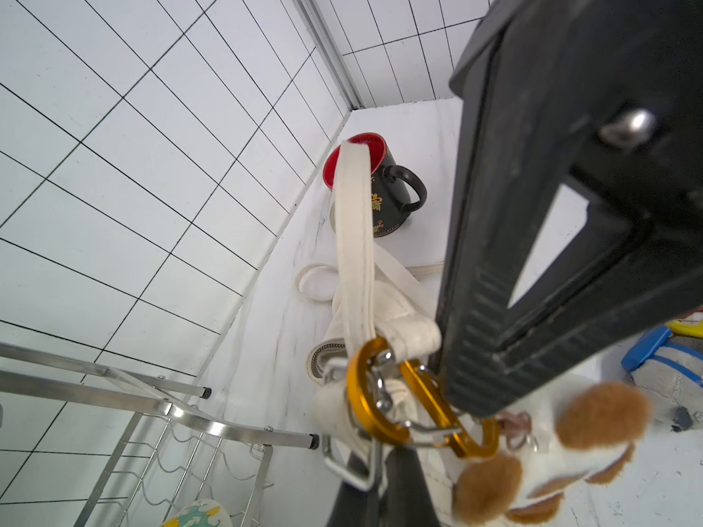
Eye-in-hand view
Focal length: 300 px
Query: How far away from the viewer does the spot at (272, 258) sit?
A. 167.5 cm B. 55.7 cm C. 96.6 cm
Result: B. 55.7 cm
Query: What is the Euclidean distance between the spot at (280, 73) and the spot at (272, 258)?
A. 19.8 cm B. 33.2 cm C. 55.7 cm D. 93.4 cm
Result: B. 33.2 cm
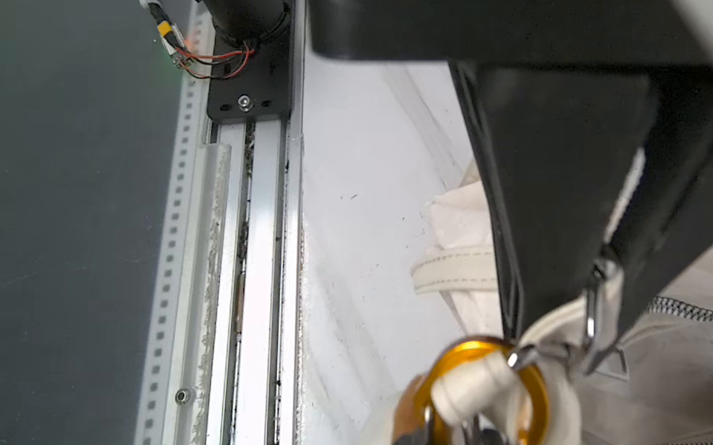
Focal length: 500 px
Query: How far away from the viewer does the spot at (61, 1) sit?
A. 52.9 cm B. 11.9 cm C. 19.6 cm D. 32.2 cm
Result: A. 52.9 cm
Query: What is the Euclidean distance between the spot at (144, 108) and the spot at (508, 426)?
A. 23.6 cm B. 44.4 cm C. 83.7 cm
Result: B. 44.4 cm
